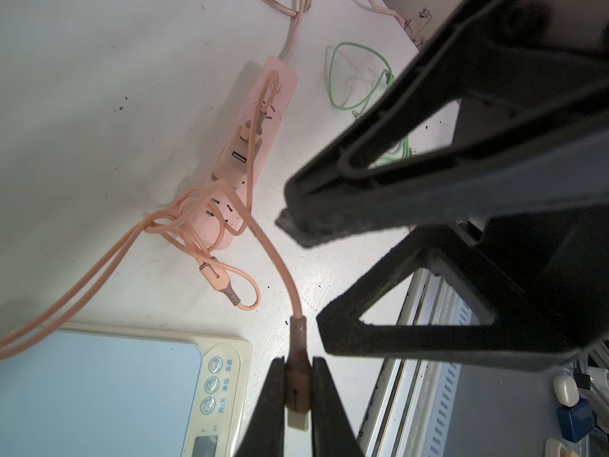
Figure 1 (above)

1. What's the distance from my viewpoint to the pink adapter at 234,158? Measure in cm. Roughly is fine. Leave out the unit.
26
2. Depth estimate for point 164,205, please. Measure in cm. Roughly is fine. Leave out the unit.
25
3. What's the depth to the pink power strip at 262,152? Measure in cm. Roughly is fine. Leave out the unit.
28
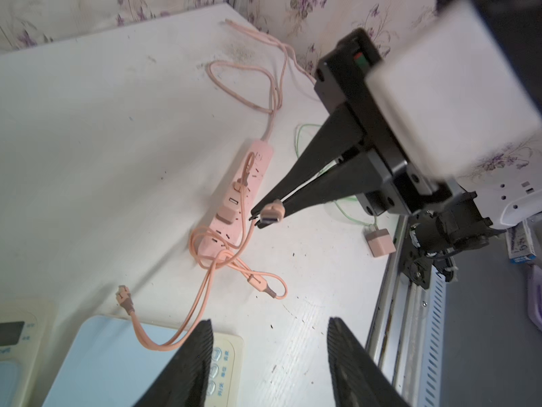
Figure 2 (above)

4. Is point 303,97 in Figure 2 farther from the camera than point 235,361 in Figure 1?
yes
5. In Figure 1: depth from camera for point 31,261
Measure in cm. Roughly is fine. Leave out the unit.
19
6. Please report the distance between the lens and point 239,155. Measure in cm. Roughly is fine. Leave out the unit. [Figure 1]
26
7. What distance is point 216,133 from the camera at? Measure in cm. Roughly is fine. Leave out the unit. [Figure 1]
29
